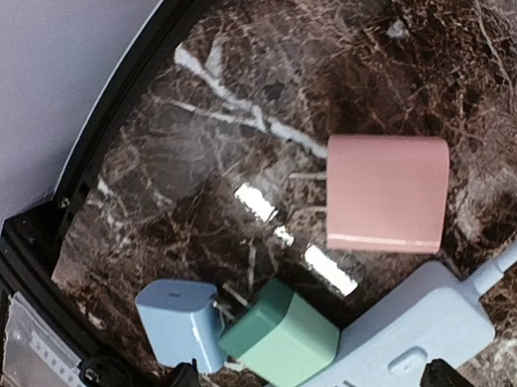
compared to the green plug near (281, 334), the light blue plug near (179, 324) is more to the left in this shot.
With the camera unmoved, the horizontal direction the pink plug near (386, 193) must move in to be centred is left.
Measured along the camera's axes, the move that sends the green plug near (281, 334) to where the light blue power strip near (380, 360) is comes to 43 mm to the right, 11 mm down and 5 mm back.
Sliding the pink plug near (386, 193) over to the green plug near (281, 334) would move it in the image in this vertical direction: down.
